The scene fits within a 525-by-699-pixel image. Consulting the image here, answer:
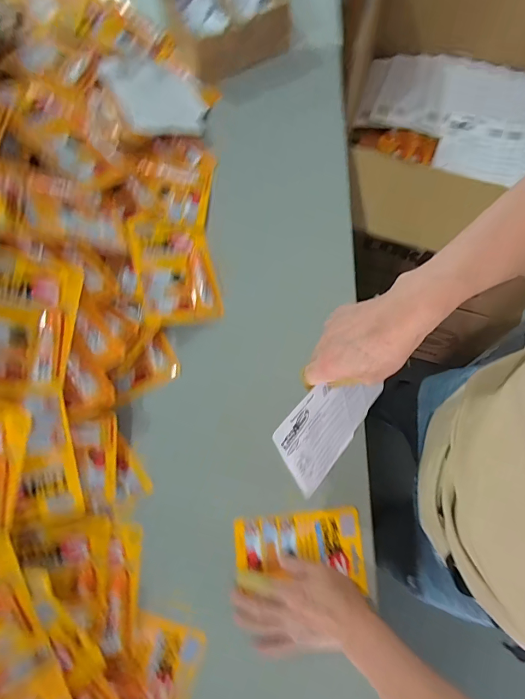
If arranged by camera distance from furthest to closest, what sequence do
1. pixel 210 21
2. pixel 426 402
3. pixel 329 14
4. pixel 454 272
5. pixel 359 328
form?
pixel 329 14 → pixel 210 21 → pixel 426 402 → pixel 359 328 → pixel 454 272

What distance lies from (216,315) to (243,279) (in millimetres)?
184

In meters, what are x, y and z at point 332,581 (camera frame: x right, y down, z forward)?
(0.085, 0.280, 0.410)

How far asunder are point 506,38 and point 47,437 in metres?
0.963

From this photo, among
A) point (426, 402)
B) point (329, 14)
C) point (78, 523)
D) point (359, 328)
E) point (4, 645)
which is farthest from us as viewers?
point (329, 14)

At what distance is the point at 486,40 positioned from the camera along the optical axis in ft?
2.364

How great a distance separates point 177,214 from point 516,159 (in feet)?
1.950

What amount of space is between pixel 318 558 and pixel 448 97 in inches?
32.10

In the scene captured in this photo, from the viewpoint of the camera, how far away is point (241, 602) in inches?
16.60

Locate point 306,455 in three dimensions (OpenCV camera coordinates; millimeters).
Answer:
(52, 124, 416)

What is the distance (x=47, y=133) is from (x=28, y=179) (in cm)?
7.8

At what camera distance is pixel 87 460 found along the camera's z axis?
491 mm

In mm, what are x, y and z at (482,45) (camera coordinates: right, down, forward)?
(401, -534, 730)

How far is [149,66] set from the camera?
706 millimetres

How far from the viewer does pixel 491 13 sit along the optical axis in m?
0.683

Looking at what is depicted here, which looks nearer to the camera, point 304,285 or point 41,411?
point 41,411

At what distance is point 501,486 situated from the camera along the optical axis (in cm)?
26.3

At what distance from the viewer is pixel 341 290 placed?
75.5cm

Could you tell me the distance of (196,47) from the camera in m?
0.672

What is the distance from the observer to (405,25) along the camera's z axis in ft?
2.513

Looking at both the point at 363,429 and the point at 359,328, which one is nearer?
the point at 359,328

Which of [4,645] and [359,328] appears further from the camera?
[4,645]

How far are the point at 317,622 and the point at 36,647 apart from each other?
0.966 ft
